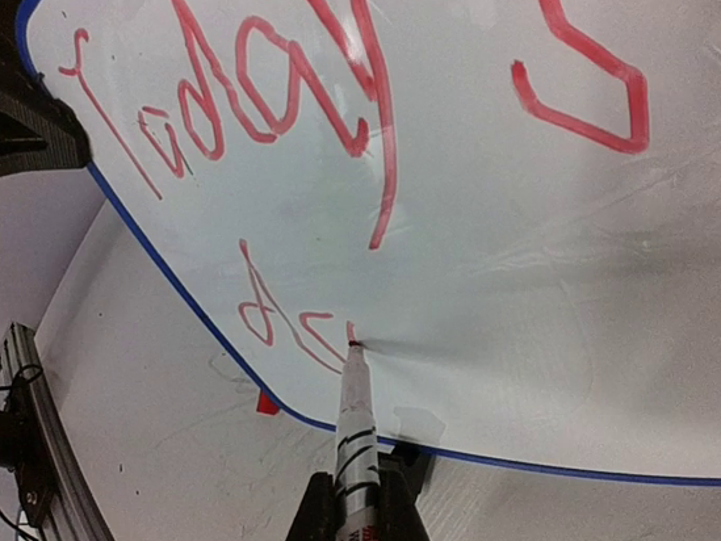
what depth is the white marker at x=357, y=416 at
Report lengths in millimeters.
=> 109
Tell me the distance from the viewpoint to point x=92, y=317. Report lengths in millimeters.
=> 422
I want to know how far point x=92, y=317 is from point x=423, y=268. Report lengths in millimeters.
=> 441
Looking at this photo, what's the depth of point x=356, y=7 in millimeters?
=> 65
